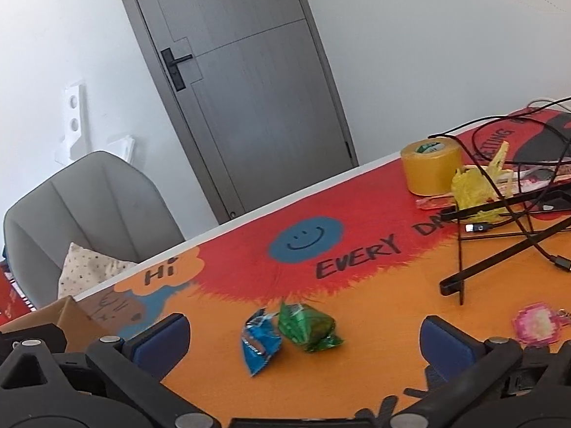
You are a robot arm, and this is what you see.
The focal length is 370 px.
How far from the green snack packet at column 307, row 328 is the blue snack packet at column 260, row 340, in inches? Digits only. 1.9
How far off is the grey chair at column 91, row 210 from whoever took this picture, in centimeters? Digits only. 87.6
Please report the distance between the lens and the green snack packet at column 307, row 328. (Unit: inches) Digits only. 10.5
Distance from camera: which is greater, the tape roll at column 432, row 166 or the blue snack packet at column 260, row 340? tape roll
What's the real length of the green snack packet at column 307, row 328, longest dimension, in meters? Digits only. 0.057
